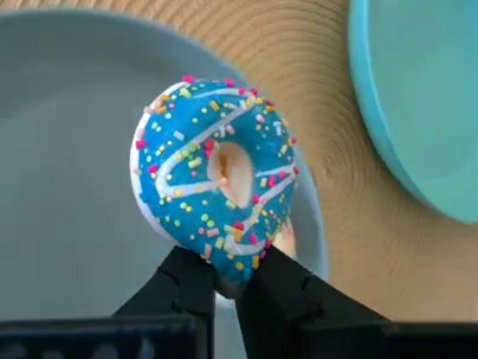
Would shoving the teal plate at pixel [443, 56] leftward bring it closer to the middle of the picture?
yes

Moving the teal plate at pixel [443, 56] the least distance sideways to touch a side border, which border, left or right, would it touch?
right

